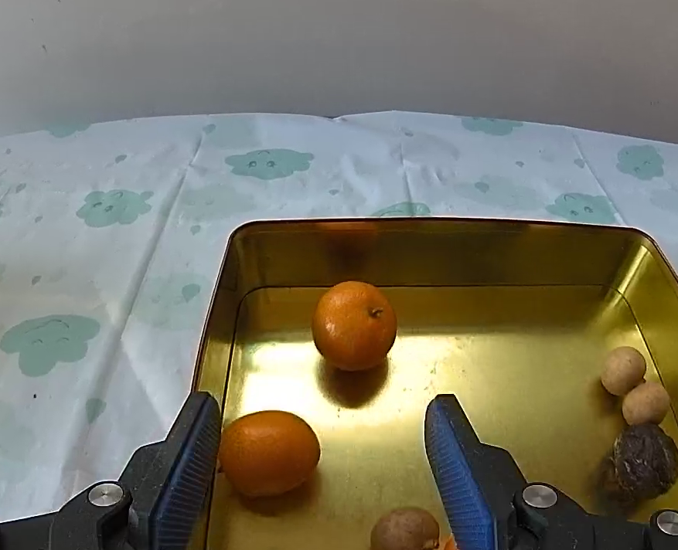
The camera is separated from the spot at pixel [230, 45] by 0.492 metres.
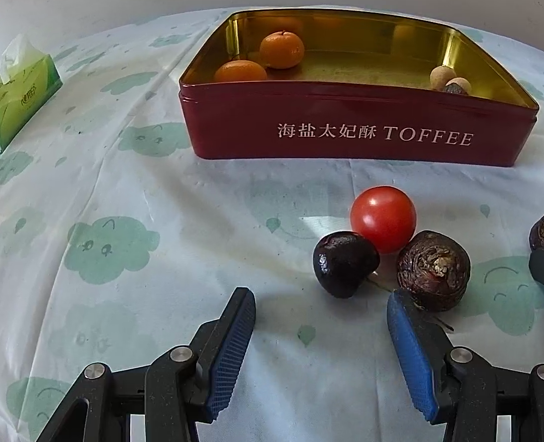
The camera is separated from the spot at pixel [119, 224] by 0.163 metres.
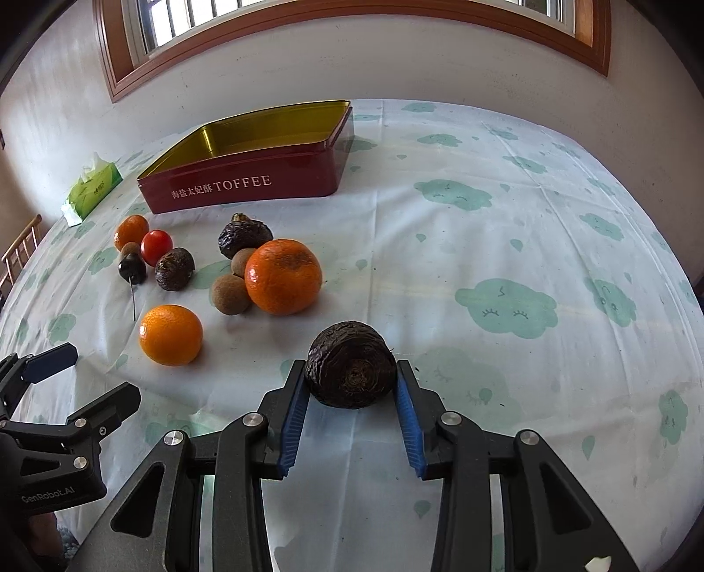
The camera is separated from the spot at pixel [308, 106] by 0.296 metres.
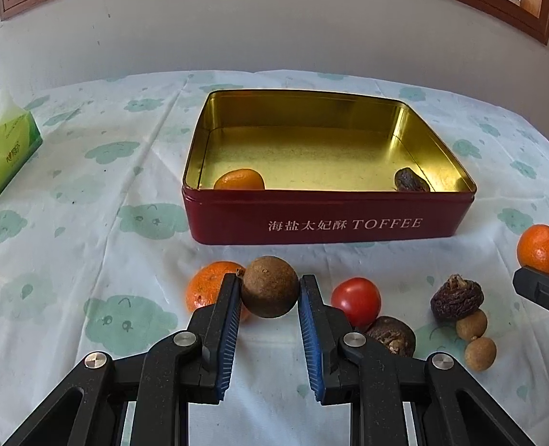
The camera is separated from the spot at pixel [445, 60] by 0.561 metres.
